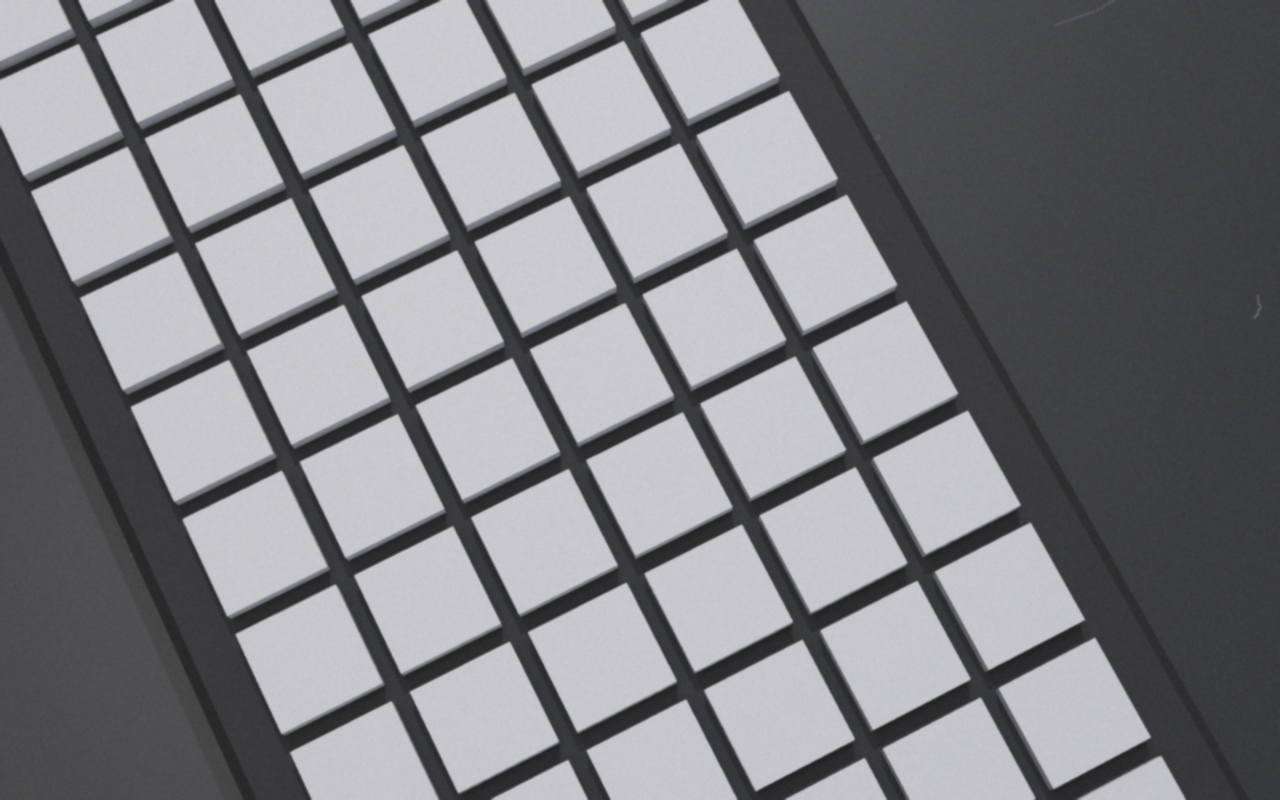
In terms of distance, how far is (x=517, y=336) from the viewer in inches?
12.13

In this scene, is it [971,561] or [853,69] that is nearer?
[971,561]

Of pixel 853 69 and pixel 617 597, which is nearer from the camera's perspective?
pixel 617 597

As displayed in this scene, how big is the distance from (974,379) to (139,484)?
12.6 centimetres

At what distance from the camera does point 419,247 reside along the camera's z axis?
1.011 feet

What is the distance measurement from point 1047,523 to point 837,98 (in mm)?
74

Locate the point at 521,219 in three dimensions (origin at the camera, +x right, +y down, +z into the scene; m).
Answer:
(-0.018, -0.028, 0.312)

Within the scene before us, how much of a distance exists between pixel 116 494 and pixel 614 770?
8.5 cm

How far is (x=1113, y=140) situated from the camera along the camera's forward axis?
1.083 ft

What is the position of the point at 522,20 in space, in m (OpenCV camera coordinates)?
(-0.018, -0.059, 0.317)

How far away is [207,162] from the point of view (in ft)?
1.021

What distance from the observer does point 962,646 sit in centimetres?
29.7

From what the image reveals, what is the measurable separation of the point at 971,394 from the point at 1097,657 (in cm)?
4.3

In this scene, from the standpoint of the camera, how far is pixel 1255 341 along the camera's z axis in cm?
32.2

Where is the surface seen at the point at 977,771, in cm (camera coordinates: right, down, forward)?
(4.8, 5.3, 29.0)

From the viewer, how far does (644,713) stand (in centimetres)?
29.5

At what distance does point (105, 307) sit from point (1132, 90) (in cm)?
16.8

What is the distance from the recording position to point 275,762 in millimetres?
293

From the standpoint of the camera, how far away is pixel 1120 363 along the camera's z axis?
32.1 centimetres
